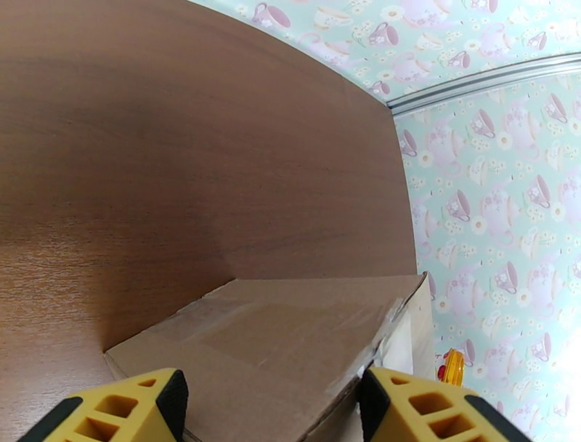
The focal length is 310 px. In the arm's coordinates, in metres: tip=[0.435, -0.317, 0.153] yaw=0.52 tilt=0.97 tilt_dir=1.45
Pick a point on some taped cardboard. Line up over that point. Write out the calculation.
Taped cardboard: pixel (277, 342)
Where the gripper would land: (213, 359)
Offset right in the image: about 0.024 m
Offset up in the image: about 0.008 m
Image right, in the arm's axes = (cos(yaw), sin(yaw)) = (cos(0.52), sin(0.52)) = (0.868, 0.497)
Image up, in the arm's axes = (-sin(yaw), cos(yaw)) = (-0.497, 0.868)
Move = offset right * image right + offset up * image up = 0.024 * (0.868, 0.497) + 0.008 * (-0.497, 0.868) = (0.017, 0.019) m
Goal = tip + move = (0.435, -0.317) + (0.017, 0.019) = (0.452, -0.298) m
Distance to move = sqrt(0.017^2 + 0.019^2) = 0.025 m
Lined up before the move (within 0.02 m)? 0.025 >= 0.02, so no
